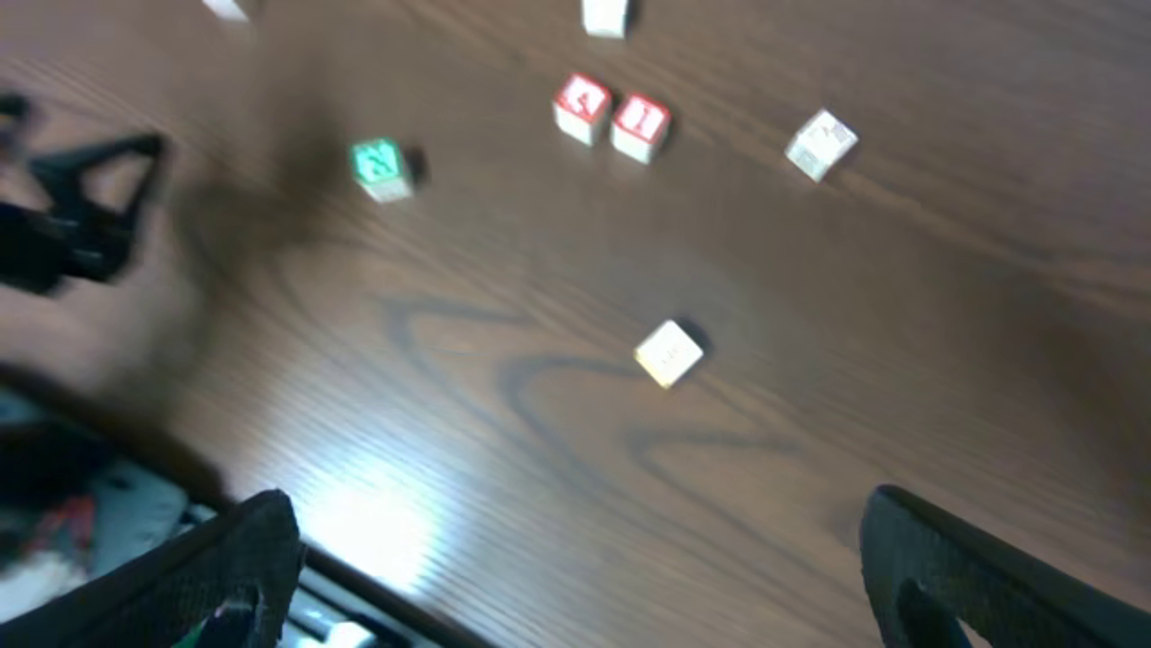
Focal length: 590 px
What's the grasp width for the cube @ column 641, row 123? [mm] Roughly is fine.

Maybe 36 mm.

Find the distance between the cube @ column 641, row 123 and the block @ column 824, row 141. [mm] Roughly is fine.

My estimate is 126 mm.

